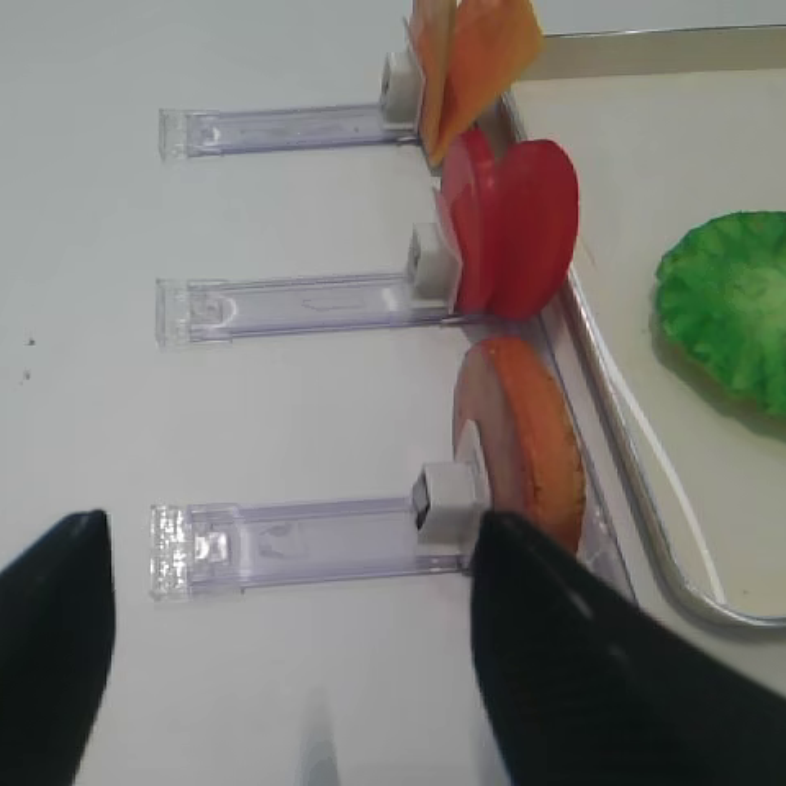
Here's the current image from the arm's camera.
how long is the thing, the red tomato slice near (537, 184)
In millimeters, please. Format: JSON
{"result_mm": 77}
Where along the depth axis is the red tomato slice near (537, 184), counting from the camera (millimeters)? Format: JSON
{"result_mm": 349}
How wide is the red tomato slice near (537, 184), so I know how far to open the claw (millimeters)? Format: JSON
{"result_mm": 31}
